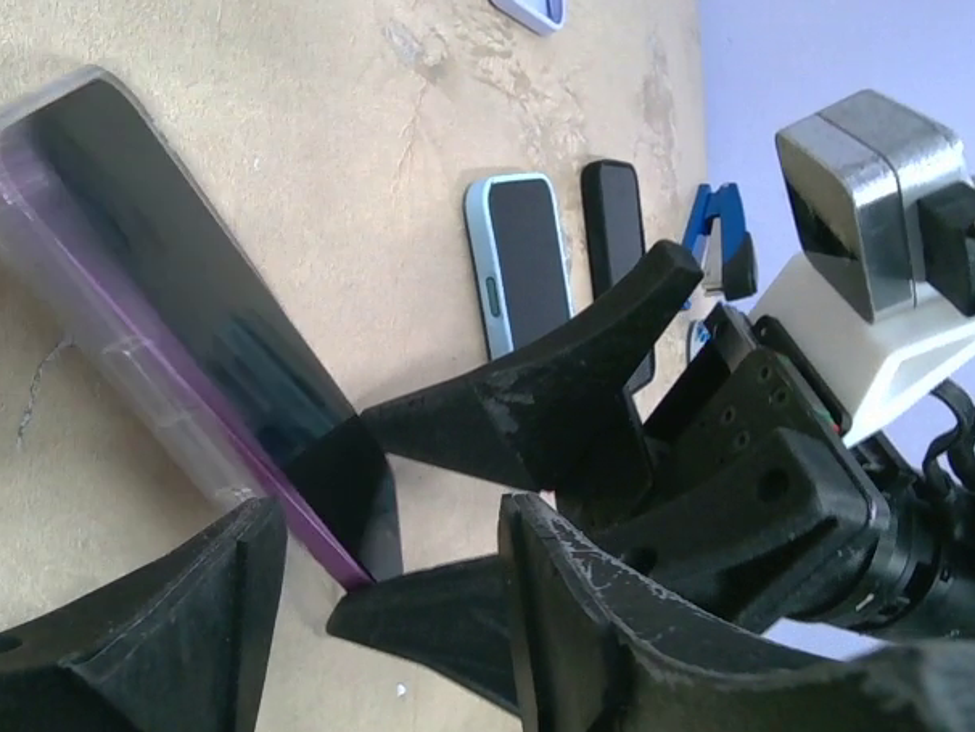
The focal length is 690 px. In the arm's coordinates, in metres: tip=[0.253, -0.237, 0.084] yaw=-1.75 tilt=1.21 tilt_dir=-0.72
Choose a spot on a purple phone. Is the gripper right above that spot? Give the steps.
Purple phone: at (97, 217)
Spot straight below the gripper: (301, 503)
Error right in the image ≈ -0.050 m
Error up in the image ≈ 0.057 m
Image right, in the arm's axes = (cos(yaw), sin(yaw)) = (cos(-1.75), sin(-1.75)) = (-0.178, -0.984)
Image up, in the arm's axes = (-sin(yaw), cos(yaw)) = (0.984, -0.178)
Move = error right × image right + error up × image up = -0.050 × (-0.178, -0.984) + 0.057 × (0.984, -0.178) = (0.065, 0.039) m
Goal = tip + move = (0.253, -0.237) + (0.065, 0.039) = (0.318, -0.198) m
Distance to move = √(0.065² + 0.039²) = 0.076 m
Lined up (within 0.02 m)? 0.076 ≥ 0.02, so no
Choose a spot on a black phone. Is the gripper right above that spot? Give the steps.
Black phone: at (168, 245)
Spot straight below the gripper: (301, 503)
Error right in the image ≈ -0.029 m
Error up in the image ≈ 0.059 m
Image right, in the arm's axes = (cos(yaw), sin(yaw)) = (cos(-1.75), sin(-1.75)) = (-0.178, -0.984)
Image up, in the arm's axes = (-sin(yaw), cos(yaw)) = (0.984, -0.178)
Move = error right × image right + error up × image up = -0.029 × (-0.178, -0.984) + 0.059 × (0.984, -0.178) = (0.063, 0.018) m
Goal = tip + move = (0.253, -0.237) + (0.063, 0.018) = (0.316, -0.219) m
Distance to move = √(0.063² + 0.018²) = 0.066 m
Lined up (within 0.02 m)? 0.066 ≥ 0.02, so no
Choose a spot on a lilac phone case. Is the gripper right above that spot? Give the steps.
Lilac phone case: at (26, 213)
Spot straight below the gripper: (301, 503)
Error right in the image ≈ -0.065 m
Error up in the image ≈ 0.053 m
Image right, in the arm's axes = (cos(yaw), sin(yaw)) = (cos(-1.75), sin(-1.75)) = (-0.178, -0.984)
Image up, in the arm's axes = (-sin(yaw), cos(yaw)) = (0.984, -0.178)
Move = error right × image right + error up × image up = -0.065 × (-0.178, -0.984) + 0.053 × (0.984, -0.178) = (0.064, 0.055) m
Goal = tip + move = (0.253, -0.237) + (0.064, 0.055) = (0.317, -0.182) m
Distance to move = √(0.064² + 0.055²) = 0.084 m
Lined up (within 0.02 m)? 0.084 ≥ 0.02, so no
